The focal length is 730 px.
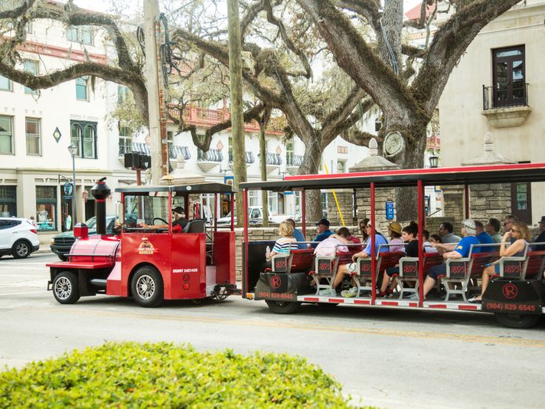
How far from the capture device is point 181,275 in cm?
1359

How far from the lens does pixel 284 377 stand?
4695 millimetres

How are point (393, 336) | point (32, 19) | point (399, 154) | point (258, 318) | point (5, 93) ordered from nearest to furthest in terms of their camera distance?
point (393, 336)
point (258, 318)
point (399, 154)
point (32, 19)
point (5, 93)

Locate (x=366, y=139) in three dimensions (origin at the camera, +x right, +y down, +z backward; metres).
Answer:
(4.34, -3.03, -33.60)

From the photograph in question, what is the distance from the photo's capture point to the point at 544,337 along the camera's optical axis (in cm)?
991

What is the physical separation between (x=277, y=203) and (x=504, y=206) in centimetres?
4377

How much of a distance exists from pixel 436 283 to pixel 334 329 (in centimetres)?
202

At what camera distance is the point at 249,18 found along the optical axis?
23630 mm

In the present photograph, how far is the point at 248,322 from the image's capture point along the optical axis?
470 inches

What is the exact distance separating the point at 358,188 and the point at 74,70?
12.2 m

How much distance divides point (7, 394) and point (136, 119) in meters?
30.8

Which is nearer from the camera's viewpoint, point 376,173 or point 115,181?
point 376,173

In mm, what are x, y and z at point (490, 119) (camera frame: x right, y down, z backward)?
(8359, -3276, -27823)

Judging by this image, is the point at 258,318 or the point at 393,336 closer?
the point at 393,336

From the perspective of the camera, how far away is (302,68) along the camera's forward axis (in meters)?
31.4

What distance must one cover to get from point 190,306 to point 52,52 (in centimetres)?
3292

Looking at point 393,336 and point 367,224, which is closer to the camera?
point 393,336

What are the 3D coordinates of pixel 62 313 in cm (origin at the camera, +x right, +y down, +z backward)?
(-388, 201, -1344)

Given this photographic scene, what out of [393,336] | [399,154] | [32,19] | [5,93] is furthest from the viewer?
[5,93]

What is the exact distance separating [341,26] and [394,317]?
7.14 m

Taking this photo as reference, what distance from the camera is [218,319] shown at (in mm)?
12326

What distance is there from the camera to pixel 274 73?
84.2 ft

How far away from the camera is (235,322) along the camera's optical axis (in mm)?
11856
